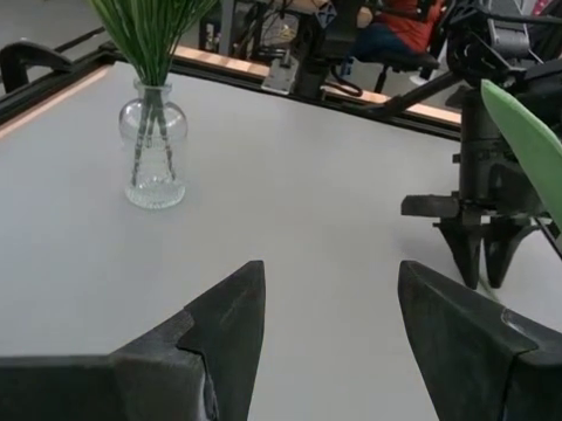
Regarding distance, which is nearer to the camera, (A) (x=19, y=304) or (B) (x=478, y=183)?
(A) (x=19, y=304)

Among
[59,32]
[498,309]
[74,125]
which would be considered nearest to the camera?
[498,309]

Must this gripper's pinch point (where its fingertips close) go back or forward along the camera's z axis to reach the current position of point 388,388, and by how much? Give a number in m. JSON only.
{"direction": "forward", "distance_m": 0.194}

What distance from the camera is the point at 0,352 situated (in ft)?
0.893

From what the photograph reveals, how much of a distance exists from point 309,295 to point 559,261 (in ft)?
1.195

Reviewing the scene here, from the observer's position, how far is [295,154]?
56.3 cm

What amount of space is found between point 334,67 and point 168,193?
42.4cm

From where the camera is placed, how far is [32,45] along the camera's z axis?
0.581 metres

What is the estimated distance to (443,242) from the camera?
1.528ft

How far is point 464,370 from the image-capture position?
70 millimetres

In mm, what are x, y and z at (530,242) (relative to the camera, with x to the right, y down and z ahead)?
(346, 44, 505)

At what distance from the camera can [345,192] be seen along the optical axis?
1.673ft

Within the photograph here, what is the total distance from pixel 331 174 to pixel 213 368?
48.8 centimetres

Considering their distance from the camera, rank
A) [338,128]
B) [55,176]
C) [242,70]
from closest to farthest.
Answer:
[55,176] < [338,128] < [242,70]

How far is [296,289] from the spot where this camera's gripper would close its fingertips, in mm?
263

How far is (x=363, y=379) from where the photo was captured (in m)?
0.306

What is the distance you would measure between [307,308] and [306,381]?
7.1 centimetres

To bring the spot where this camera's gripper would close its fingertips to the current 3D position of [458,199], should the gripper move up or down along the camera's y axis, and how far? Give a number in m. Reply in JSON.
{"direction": "up", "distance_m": 0.031}

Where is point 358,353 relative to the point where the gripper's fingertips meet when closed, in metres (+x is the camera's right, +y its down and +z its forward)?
(0.052, 0.104, 0.214)

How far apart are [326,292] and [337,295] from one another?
1.2cm

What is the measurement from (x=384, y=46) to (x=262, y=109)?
5.982 ft

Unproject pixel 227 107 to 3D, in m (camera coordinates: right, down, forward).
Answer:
(-0.088, -0.173, 0.638)

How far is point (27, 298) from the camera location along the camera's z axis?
30.8 centimetres

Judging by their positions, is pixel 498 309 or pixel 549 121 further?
pixel 549 121

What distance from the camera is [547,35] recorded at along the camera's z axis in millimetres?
588

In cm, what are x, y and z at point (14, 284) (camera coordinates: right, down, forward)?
(-21.7, 6.1, 31.6)

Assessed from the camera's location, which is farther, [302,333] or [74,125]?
[74,125]
